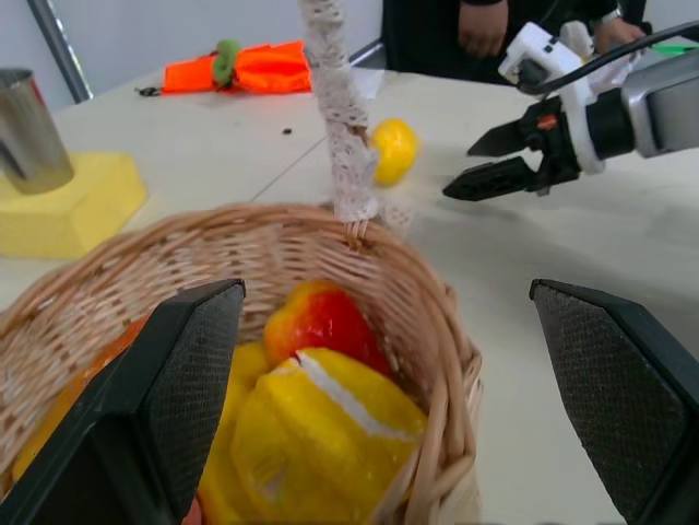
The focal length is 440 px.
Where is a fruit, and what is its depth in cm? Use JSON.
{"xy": [319, 316], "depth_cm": 21.4}
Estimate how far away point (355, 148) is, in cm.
18.2
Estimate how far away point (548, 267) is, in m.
0.314
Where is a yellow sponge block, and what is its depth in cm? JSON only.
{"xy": [61, 223], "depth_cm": 33.6}
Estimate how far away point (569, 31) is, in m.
0.346
